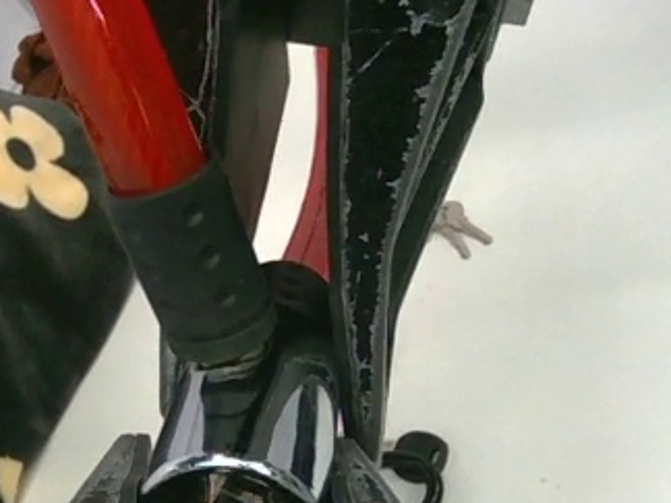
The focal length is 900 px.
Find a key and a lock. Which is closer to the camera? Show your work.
Key: pixel (460, 226), depth ~ 51.0 cm
Lock: pixel (247, 441), depth ~ 11.6 cm
Depths: 11.6 < 51.0
Closer: lock
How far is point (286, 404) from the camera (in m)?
0.123
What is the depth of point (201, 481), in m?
0.114
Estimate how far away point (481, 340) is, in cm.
46.7
